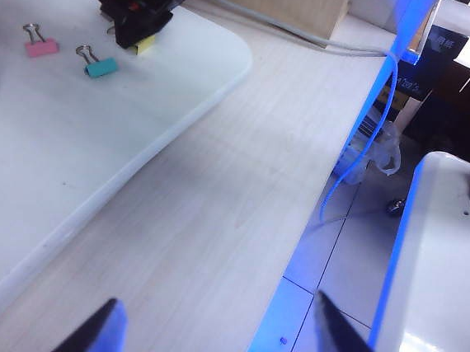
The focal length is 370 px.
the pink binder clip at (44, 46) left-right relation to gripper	left
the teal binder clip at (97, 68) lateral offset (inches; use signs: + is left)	+5
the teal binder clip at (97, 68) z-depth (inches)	13
